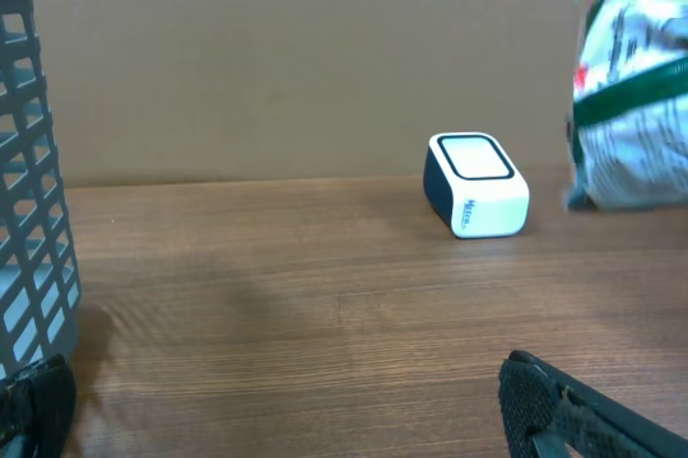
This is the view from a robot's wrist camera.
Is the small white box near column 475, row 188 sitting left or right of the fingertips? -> right
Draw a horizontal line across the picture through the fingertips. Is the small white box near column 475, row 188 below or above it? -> above
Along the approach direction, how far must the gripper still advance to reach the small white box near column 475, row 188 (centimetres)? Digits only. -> 35.4
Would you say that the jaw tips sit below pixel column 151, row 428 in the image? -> no
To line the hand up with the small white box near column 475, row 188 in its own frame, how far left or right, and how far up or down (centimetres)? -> 20.2 to the right, 8.6 down
